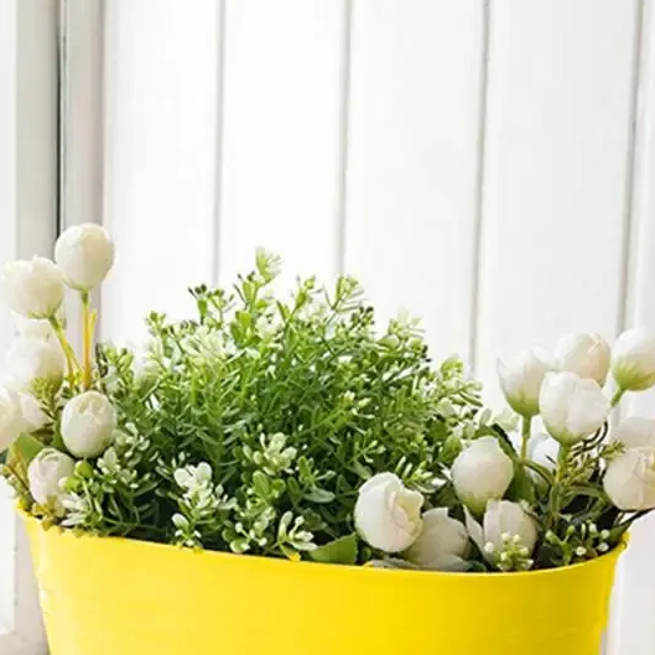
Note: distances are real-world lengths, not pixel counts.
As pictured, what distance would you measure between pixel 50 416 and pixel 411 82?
45cm

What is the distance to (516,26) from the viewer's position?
1135mm

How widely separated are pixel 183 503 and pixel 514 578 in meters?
0.19

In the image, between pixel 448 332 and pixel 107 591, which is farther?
pixel 448 332

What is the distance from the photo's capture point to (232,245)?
4.22 feet

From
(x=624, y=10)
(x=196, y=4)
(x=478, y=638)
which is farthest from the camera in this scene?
(x=196, y=4)

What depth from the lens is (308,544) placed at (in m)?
0.82

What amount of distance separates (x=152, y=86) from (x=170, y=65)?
0.09 feet

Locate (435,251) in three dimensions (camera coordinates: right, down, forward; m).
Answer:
(0.09, -0.06, 1.18)

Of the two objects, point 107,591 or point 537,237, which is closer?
point 107,591

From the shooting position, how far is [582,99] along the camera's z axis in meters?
1.11

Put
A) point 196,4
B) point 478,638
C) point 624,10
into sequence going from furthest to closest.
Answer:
1. point 196,4
2. point 624,10
3. point 478,638

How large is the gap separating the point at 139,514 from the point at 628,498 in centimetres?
28

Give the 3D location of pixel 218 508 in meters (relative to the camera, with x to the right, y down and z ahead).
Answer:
(-0.06, 0.10, 0.83)

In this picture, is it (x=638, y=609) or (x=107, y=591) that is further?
(x=638, y=609)

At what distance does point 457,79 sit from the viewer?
116cm

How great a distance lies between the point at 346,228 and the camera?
4.02ft

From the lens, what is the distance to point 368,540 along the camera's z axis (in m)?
0.80

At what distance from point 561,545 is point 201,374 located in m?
0.23

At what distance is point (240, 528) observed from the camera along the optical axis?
0.82m

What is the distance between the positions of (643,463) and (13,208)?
679mm

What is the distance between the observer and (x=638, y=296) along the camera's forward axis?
1099mm

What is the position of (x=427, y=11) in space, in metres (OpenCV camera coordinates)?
(0.08, -0.25, 1.17)
